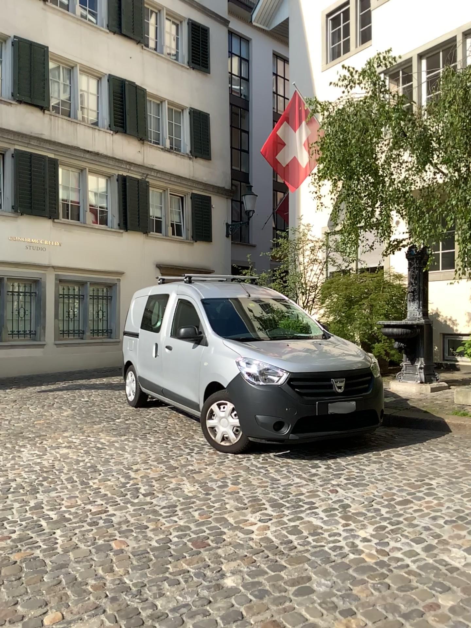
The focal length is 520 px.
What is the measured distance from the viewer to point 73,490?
386cm

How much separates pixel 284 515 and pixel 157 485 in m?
1.11

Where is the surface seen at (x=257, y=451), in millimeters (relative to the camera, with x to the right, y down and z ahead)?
(198, 1310, 4910)

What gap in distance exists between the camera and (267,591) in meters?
2.51

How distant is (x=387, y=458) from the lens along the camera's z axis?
178 inches

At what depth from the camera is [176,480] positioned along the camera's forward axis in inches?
162

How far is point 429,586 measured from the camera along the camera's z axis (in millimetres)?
2500

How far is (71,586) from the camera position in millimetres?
2611

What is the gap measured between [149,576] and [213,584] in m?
0.35

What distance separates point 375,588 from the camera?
250 centimetres

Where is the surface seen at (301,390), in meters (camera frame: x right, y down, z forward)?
(0.61, 0.73, 4.89)

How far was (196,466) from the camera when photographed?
4.48 m

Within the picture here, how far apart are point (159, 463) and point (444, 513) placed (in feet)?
7.66

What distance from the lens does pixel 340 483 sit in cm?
395

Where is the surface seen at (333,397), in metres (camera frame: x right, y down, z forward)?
(0.93, 0.81, 4.98)
